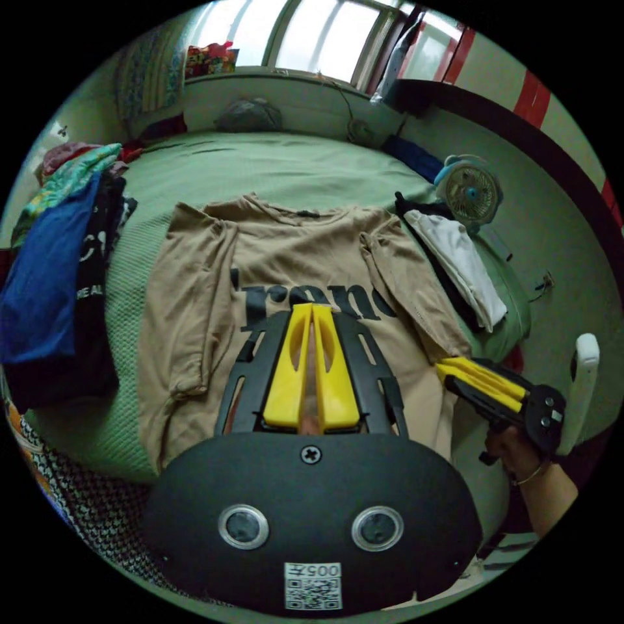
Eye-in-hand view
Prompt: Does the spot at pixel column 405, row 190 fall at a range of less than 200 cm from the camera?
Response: yep

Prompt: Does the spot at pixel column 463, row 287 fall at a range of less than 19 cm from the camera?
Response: nope

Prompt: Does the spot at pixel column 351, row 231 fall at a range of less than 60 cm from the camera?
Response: yep

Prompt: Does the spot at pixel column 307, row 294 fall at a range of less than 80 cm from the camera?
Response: yep

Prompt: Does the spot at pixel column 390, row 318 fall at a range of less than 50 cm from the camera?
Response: yep

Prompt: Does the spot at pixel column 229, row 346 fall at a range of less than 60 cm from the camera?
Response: yep

